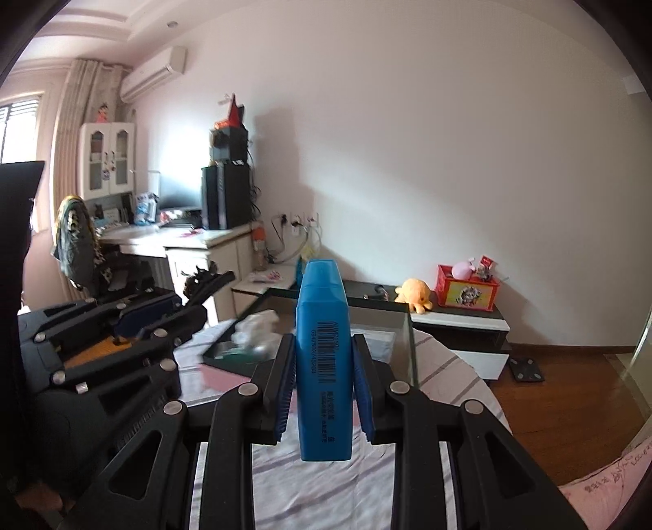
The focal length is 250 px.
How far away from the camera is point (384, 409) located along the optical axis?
7.2 centimetres

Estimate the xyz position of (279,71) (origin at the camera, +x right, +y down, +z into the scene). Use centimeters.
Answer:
(-26.6, -130.9, 116.8)

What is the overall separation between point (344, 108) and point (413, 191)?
2.013 ft

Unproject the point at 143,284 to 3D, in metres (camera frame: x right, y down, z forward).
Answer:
(-1.279, 0.039, 1.479)

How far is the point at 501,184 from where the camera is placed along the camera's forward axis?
3.522 ft

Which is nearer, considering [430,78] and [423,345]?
[423,345]

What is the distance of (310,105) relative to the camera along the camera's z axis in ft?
3.992

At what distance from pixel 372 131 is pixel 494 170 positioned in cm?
72.9

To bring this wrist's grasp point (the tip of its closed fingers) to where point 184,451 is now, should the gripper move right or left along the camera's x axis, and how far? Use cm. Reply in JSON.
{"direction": "left", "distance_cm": 4.1}

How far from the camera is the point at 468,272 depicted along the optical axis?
1.152 m

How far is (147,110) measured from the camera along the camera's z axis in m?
1.480

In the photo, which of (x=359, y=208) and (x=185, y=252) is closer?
(x=185, y=252)

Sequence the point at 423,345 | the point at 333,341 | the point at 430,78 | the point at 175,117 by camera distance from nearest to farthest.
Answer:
the point at 333,341, the point at 423,345, the point at 430,78, the point at 175,117

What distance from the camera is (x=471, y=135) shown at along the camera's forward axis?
1037 mm

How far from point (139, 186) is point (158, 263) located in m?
0.759

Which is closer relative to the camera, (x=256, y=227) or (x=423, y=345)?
(x=423, y=345)

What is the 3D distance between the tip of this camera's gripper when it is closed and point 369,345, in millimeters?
216

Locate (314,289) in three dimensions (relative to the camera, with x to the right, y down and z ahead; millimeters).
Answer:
(-3, 5, 122)

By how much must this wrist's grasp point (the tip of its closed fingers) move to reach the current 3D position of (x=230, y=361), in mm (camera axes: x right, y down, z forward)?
(-120, 70, 169)

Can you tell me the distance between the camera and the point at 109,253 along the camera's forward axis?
1.315 m

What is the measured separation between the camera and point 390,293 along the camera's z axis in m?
1.282

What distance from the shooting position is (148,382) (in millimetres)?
81

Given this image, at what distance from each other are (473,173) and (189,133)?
1.924 metres

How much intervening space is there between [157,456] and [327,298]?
0.313 feet

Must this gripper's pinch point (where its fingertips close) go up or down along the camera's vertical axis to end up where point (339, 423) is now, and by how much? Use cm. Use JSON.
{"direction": "down", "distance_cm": 2.6}

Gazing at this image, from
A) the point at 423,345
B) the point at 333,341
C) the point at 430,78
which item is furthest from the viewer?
the point at 430,78

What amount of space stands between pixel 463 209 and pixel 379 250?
0.544 metres
